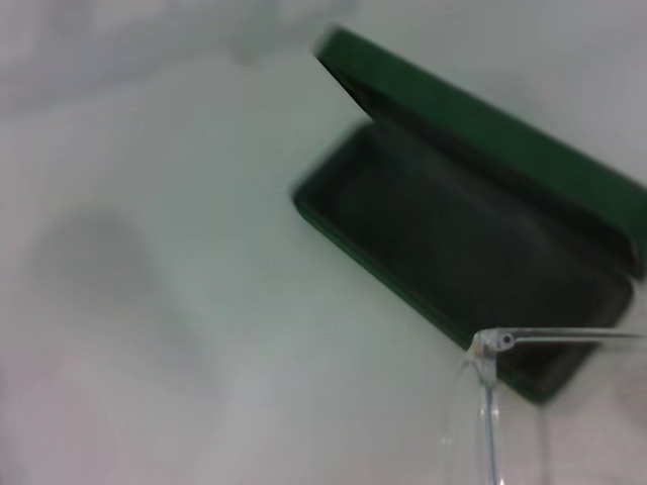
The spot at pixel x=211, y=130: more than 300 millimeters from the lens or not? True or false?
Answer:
True
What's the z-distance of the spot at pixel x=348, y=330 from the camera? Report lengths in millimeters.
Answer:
310
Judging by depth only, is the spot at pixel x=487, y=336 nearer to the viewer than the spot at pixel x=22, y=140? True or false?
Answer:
True
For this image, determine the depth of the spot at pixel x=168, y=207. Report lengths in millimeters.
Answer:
379
